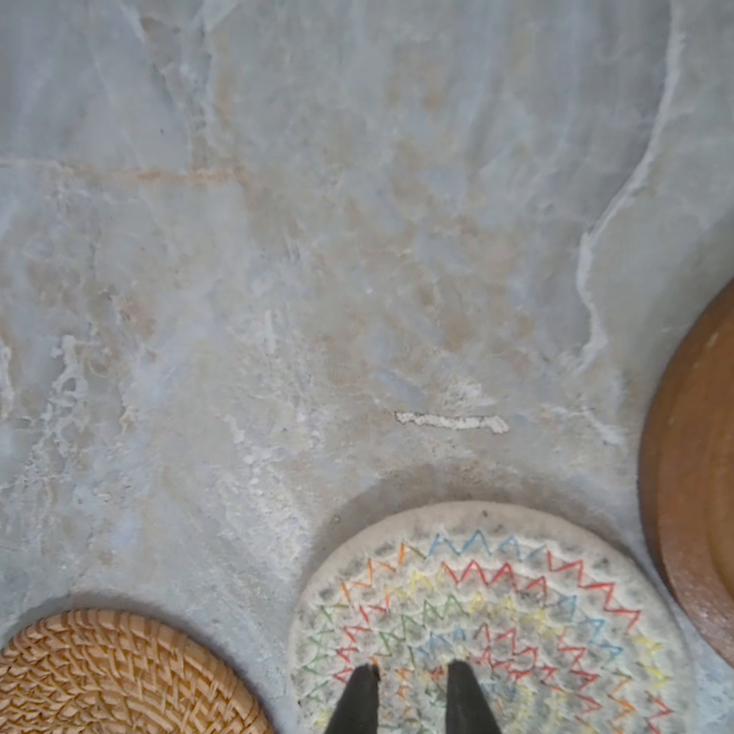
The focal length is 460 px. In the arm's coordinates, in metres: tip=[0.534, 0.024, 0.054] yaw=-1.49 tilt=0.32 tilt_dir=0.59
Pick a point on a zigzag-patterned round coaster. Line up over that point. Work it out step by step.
Zigzag-patterned round coaster: pixel (493, 640)
Where the gripper would land: (424, 612)
Offset right in the image ≈ 0.018 m
Offset up in the image ≈ -0.006 m
Image right, in the arm's axes = (cos(yaw), sin(yaw)) = (cos(-1.49), sin(-1.49)) = (0.081, -0.997)
Image up, in the arm's axes = (-sin(yaw), cos(yaw)) = (0.997, 0.081)
Move = offset right × image right + offset up × image up = 0.018 × (0.081, -0.997) + (-0.006) × (0.997, 0.081) = (-0.005, -0.018) m
New position = tip + move = (0.534, 0.024) + (-0.005, -0.018) = (0.529, 0.006) m
Length of the move = √((-0.005)² + (-0.018)²) = 0.019 m
Lined up already (within 0.02 m)? 0.019 < 0.02, so yes
